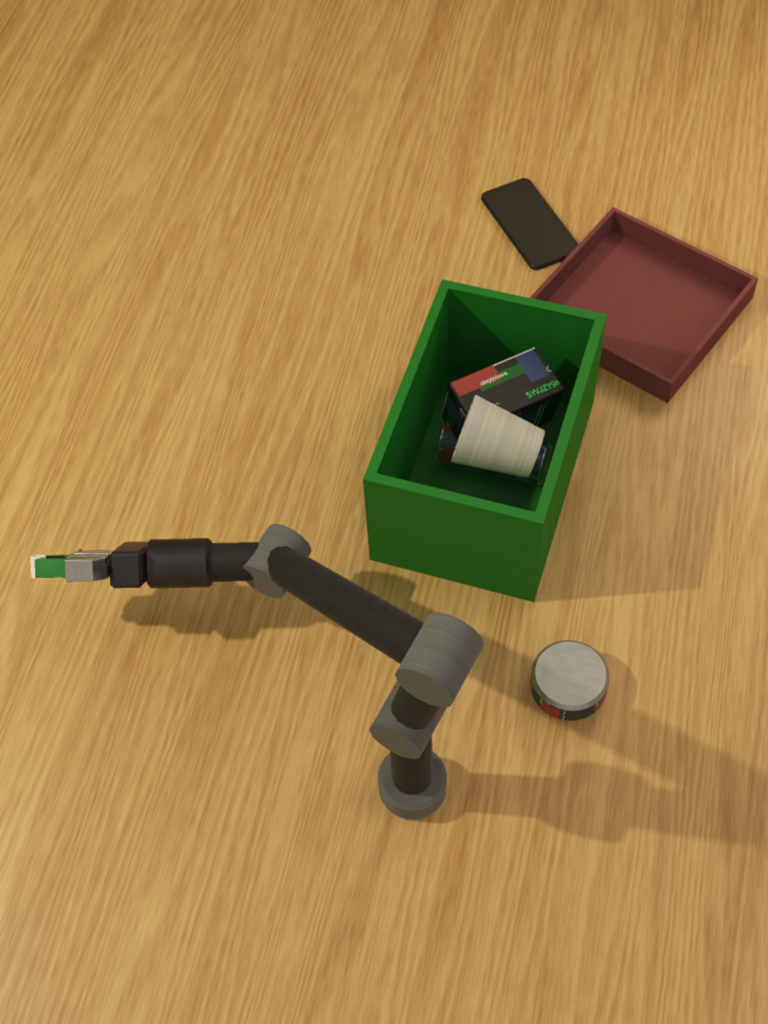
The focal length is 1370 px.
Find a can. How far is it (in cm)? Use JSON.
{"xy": [569, 680], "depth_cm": 148.9}
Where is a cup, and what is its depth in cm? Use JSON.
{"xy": [497, 440], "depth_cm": 150.0}
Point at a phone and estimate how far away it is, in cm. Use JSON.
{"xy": [529, 223], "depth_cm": 189.7}
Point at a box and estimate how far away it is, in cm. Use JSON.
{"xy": [507, 390], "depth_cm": 159.6}
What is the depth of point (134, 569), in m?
1.452
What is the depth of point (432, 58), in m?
2.103
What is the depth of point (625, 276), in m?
1.845
